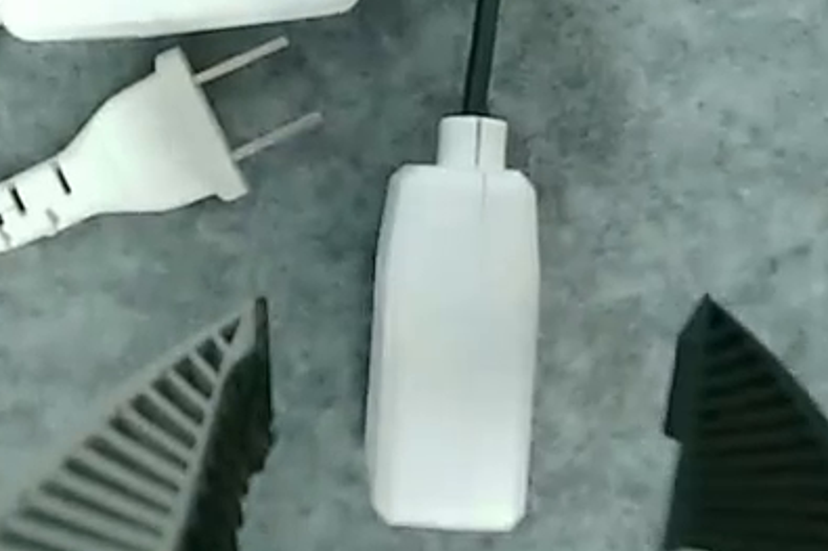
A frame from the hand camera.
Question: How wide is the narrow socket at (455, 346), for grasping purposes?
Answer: About 2.4 centimetres.

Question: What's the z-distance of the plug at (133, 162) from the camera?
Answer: About 14.0 centimetres.

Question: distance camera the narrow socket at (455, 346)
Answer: About 13.4 centimetres.

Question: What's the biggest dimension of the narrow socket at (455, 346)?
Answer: About 5.9 centimetres.

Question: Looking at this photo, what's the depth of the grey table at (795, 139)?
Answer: About 16.5 centimetres.

